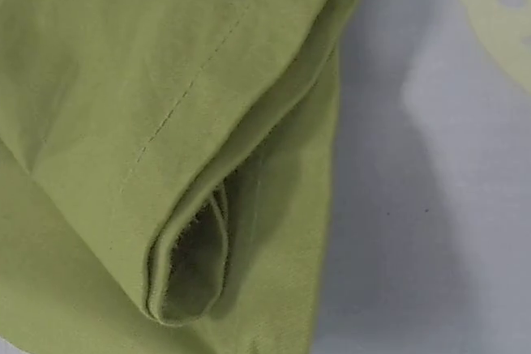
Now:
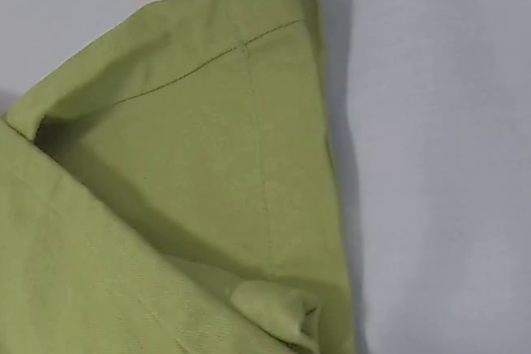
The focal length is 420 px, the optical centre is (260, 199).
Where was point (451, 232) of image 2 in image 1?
out of view
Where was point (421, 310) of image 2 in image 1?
out of view
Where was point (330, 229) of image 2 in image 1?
out of view
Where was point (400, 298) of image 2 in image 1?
out of view
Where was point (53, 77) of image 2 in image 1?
out of view
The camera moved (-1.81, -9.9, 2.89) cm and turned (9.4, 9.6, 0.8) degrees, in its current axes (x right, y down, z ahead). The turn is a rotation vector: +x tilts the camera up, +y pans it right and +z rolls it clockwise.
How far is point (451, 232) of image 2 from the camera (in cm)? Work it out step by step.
Match in image 1: out of view, so can't triangulate
Depth ≈ 8.8 cm
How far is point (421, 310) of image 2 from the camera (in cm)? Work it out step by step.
Match in image 1: out of view, so can't triangulate
Depth ≈ 8.8 cm
